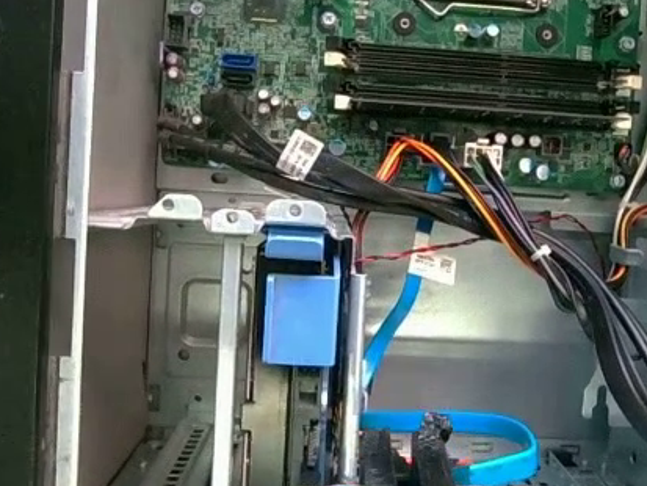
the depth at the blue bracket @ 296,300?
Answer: approximately 7.1 in
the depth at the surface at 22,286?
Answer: approximately 6.5 in
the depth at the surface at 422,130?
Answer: approximately 12.2 in
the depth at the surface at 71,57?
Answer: approximately 6.5 in
